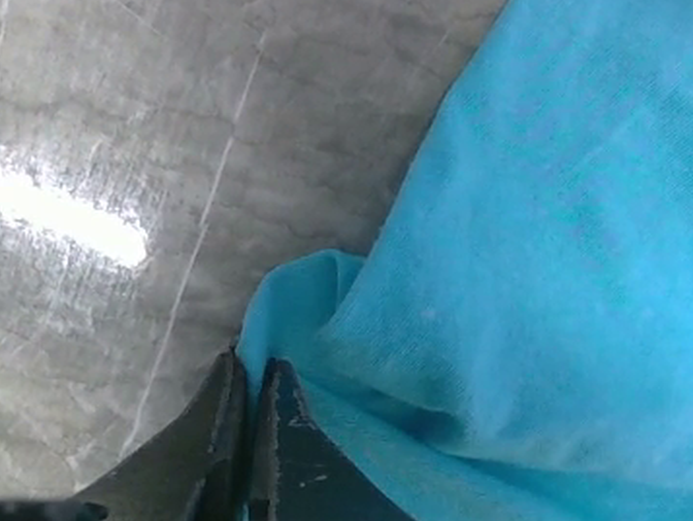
Depth estimate for point (596, 475), please. Report lengths in cm. Number only.
16
Next, the distance between point (294, 88) and point (307, 385). Report lengths in cm. Number only.
6
how far apart point (459, 440) and point (10, 459)
Report lengths in cm. Number only.
9
What's the distance from my viewpoint to point (459, 440) (cm)? Number only.
16
Camera distance of point (10, 459) (cm)? Number only.
15
In three-dimensional space, how far apart are point (175, 360) and point (332, 140) (cm)? Number only.
5
